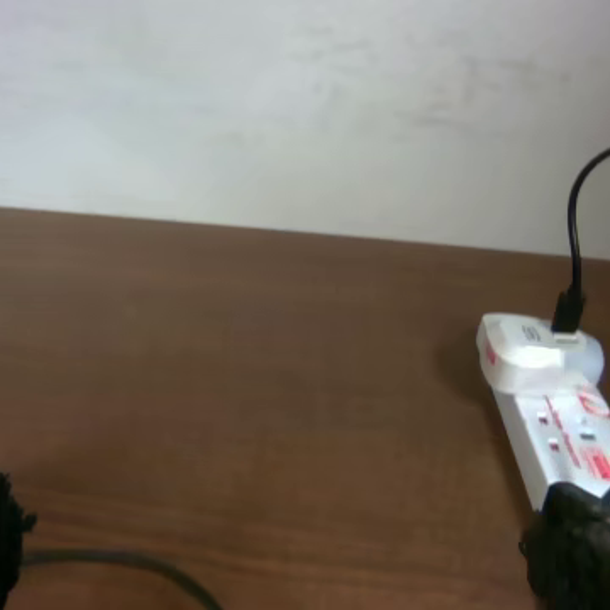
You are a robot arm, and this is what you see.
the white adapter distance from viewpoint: 33.6 centimetres
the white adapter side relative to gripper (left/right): Right
